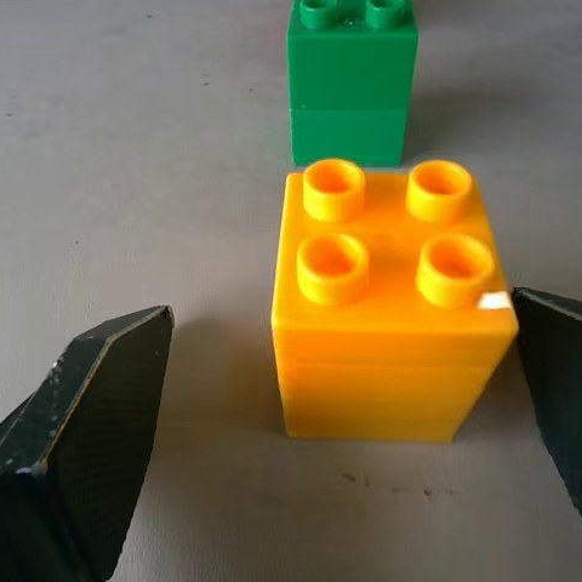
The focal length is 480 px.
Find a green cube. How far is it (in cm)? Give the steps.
Pixel: (351, 84)
Edges: (289, 84), (412, 84)
Size in pixels = 412 − 289 = 123 px
Actual size ≈ 3.1 cm
Depth = focal length × actual size ÷ size in pixels = 480 × 3.1 ÷ 123 = 12.1 cm
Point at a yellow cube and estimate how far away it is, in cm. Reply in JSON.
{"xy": [387, 315], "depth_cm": 6.8}
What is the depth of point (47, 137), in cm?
15.8
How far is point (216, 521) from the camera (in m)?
0.084
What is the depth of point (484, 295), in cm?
6.9
